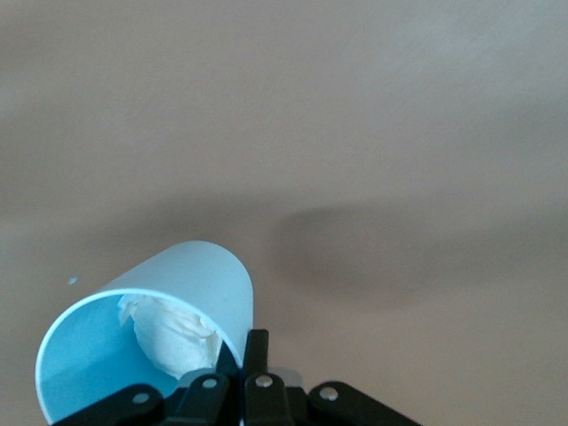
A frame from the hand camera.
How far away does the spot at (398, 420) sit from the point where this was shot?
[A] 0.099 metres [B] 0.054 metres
[A]
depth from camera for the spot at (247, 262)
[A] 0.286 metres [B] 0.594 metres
[A]
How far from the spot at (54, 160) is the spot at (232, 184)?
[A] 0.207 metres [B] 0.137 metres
[B]
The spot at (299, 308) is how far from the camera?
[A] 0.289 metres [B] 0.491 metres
[A]
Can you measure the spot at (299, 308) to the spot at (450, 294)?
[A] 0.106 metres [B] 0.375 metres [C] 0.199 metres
[A]
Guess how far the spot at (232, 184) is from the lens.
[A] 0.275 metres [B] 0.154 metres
[A]
